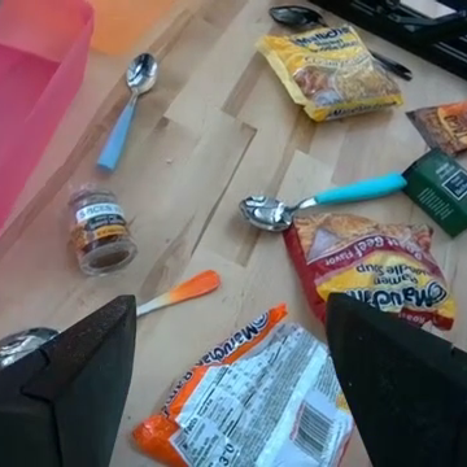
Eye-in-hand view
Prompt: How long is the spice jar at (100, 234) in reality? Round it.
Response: 0.06 m

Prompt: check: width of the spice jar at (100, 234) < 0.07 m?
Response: Yes

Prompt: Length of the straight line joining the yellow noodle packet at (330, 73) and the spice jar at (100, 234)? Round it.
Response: 0.32 m

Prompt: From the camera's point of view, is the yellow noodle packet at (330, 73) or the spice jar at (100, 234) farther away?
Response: The yellow noodle packet

